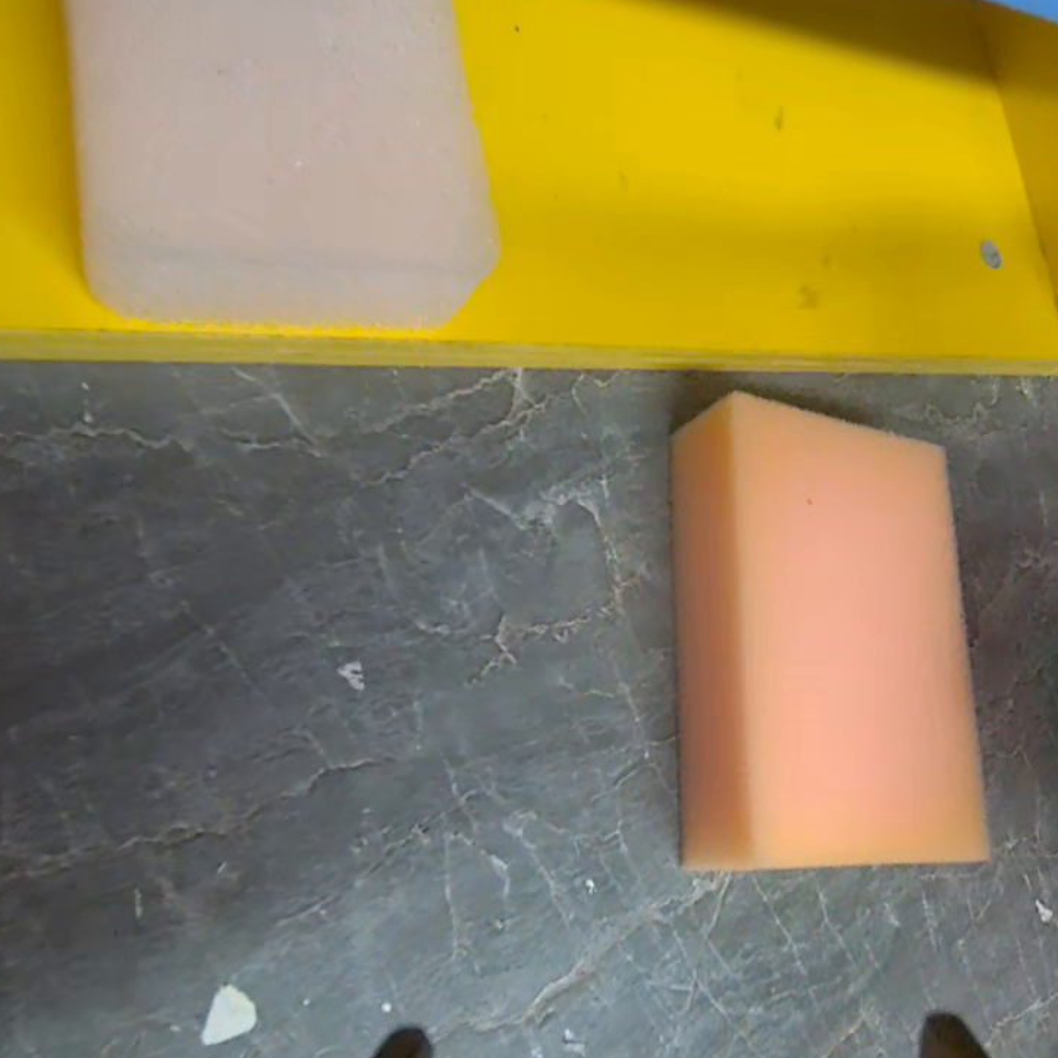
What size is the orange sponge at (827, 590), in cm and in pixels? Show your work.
True size ≈ 9.9 cm
Edge pixels: (822, 416), (836, 865)
Size in the image = √((836 − 822)² + (865 − 416)²) = 449 px
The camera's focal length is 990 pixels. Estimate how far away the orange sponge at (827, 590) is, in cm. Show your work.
Distance = focal length × true size / size in the image = 990 × 9.9 / 449 = 21.8 cm
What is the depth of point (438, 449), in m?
0.223
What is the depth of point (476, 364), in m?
0.231
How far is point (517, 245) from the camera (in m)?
0.233
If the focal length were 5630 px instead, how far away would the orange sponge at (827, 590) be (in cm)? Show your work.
Distance = focal length × true size / size in the image = 5630 × 9.9 / 449 = 124.1 cm
